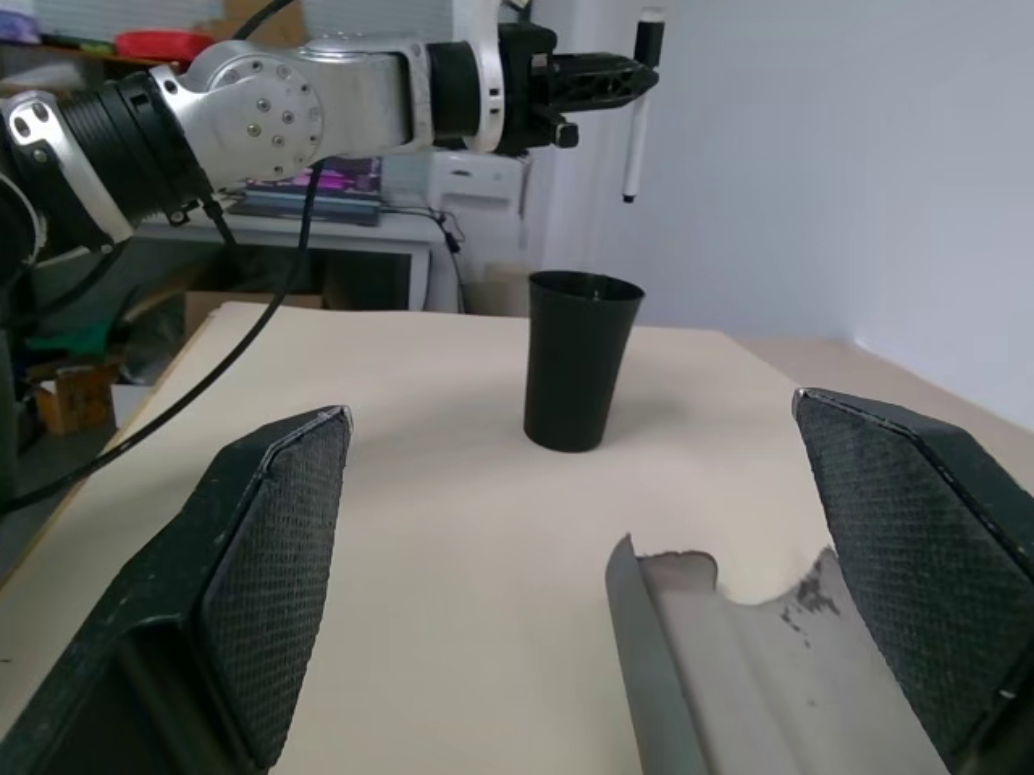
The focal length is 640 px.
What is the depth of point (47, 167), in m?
0.25
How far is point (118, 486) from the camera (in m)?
0.35
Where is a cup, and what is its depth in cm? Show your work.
Pixel: (575, 412)
Edge pixels: (528, 360), (620, 363)
Size in pixels = √((620 - 528)² + (363 - 360)²) = 92 px
Actual size ≈ 6.3 cm
Distance from the camera = focal length · actual size / size in pixels = 640 · 6.3 / 92 = 43.8 cm
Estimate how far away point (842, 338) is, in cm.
84.0
